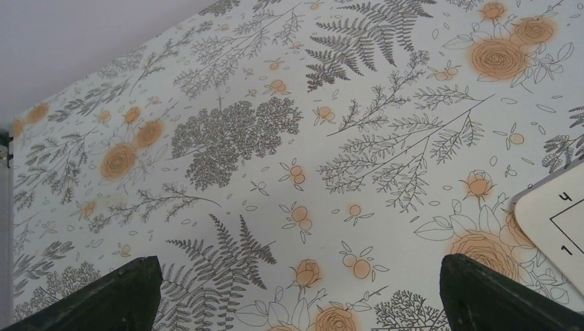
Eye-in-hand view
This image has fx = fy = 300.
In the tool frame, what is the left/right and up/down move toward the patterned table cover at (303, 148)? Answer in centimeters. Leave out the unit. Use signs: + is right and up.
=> 0.5, -2.5
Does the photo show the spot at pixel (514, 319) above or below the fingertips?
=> below
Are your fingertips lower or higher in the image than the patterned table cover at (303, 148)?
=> lower
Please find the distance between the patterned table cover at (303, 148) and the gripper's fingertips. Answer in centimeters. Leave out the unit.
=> 17.0
